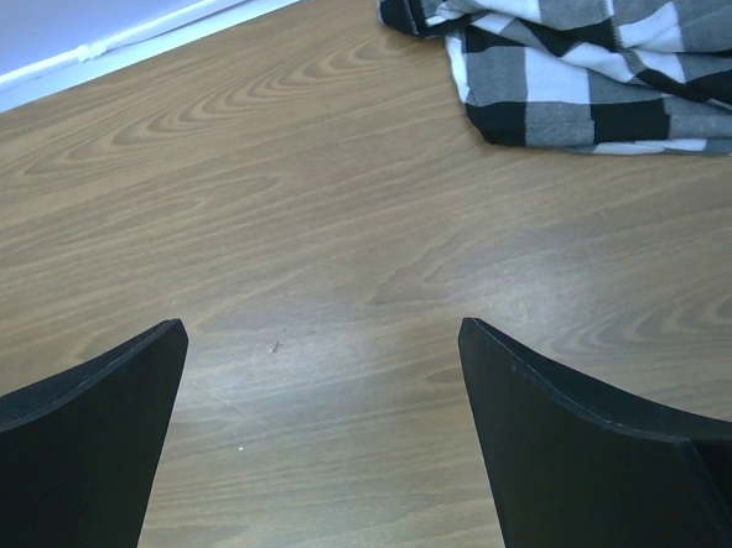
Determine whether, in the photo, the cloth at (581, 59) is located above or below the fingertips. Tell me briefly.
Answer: The cloth at (581, 59) appears above the fingertips in the photo.
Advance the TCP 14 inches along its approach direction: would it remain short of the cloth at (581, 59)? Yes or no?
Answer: no
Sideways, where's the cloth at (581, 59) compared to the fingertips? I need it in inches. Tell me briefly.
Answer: For the cloth at (581, 59): 6.3 inches right.
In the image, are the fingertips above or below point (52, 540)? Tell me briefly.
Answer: The fingertips appear above point (52, 540) in the image.
